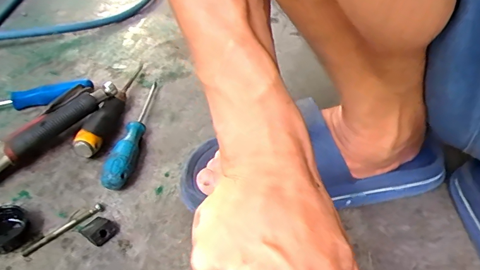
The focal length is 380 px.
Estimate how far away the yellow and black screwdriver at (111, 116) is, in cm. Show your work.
Opposite edges: (142, 64), (76, 154)
Physical size across the line of sight ≈ 14.4 cm
Size in the image = sqrt((142 - 76)^2 + (154 - 64)^2) = 112 px
Distance from the camera = focal length * physical size / size in the image = 380 * 14.4 / 112 = 48.9 cm
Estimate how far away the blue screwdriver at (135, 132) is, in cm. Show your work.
Opposite edges: (156, 82), (102, 185)
Physical size across the line of sight ≈ 14.1 cm
Size in the image = sqrt((156 - 102)^2 + (185 - 82)^2) = 116 px
Distance from the camera = focal length * physical size / size in the image = 380 * 14.1 / 116 = 46.2 cm
